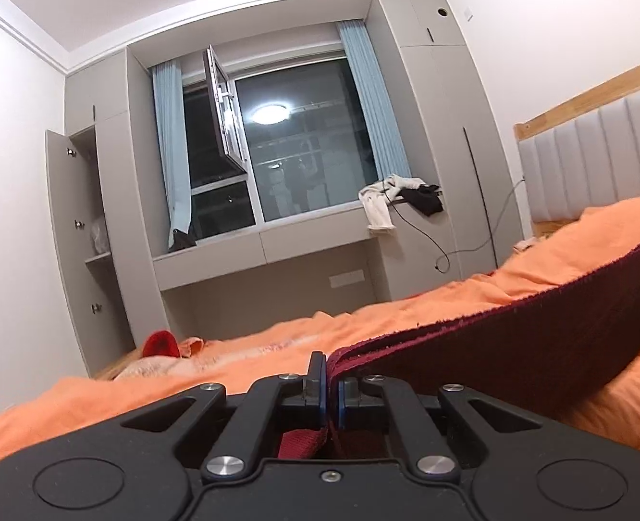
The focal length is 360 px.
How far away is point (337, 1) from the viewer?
221.7 centimetres

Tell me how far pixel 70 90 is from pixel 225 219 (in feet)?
5.611

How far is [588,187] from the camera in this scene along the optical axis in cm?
119.6

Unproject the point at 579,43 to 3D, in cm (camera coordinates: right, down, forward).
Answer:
(123.7, -108.1, 115.8)

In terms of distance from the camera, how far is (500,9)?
1.633 metres

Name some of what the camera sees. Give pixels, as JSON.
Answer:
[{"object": "orange bedding", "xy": [183, 376]}]

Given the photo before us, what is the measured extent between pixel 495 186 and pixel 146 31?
2.736 m

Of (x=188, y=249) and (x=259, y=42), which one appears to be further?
(x=259, y=42)

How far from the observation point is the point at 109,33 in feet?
6.610

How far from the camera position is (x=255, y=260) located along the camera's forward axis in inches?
83.77

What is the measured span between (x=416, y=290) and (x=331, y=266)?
75.6 cm

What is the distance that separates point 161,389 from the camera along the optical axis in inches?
28.59

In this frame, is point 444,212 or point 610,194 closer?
point 610,194

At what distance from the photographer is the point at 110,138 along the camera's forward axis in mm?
2047

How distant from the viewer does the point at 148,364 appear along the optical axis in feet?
3.673

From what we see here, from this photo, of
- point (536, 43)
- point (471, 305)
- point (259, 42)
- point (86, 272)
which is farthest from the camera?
point (259, 42)

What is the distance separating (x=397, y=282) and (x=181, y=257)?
4.356 feet

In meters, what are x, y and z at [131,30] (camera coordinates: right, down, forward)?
(-1.433, -1.745, 2.027)
